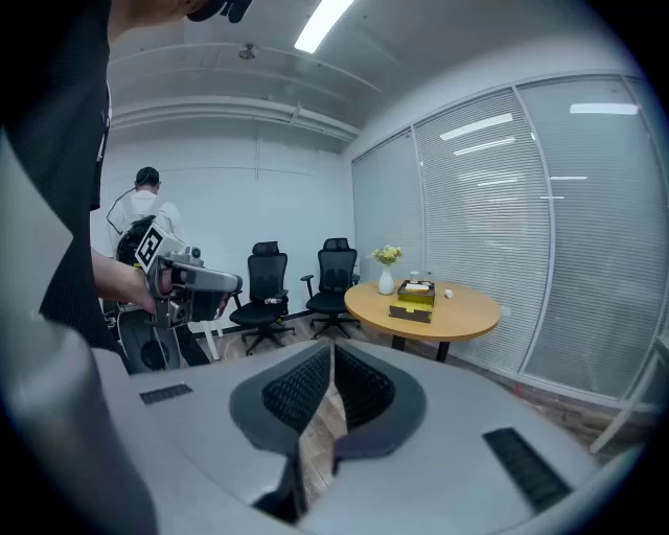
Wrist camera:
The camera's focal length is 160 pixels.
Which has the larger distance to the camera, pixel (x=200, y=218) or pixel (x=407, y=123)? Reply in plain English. Pixel (x=200, y=218) lies farther out.
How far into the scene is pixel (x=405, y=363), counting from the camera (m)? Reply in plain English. Pixel (x=405, y=363) sits about 0.07 metres away.
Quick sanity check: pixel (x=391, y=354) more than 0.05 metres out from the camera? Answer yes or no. yes
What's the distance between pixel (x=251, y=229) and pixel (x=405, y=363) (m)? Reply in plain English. Somewhere around 2.12 metres.
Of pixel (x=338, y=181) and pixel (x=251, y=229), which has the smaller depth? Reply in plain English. It's pixel (x=251, y=229).
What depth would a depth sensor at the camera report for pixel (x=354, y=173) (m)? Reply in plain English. That's 2.21 metres.
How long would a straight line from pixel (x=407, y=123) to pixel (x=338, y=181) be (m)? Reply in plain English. The distance is about 1.29 metres.
